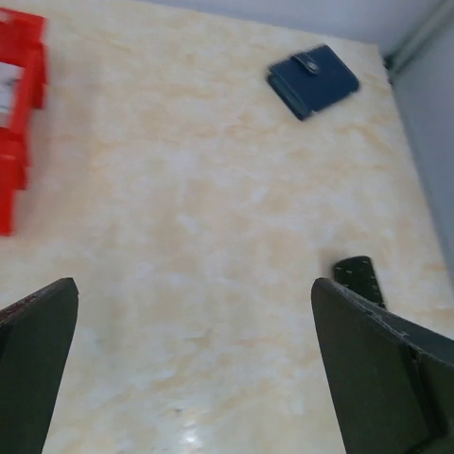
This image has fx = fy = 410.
If I pad the canvas so the wallet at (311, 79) ends up centred, which side needs the extra padding, right or left?
(1) left
(2) right
(2)
Of the gripper's left or right sides in the wrist camera view, which one has the wallet?
(1) left
(2) right
(2)
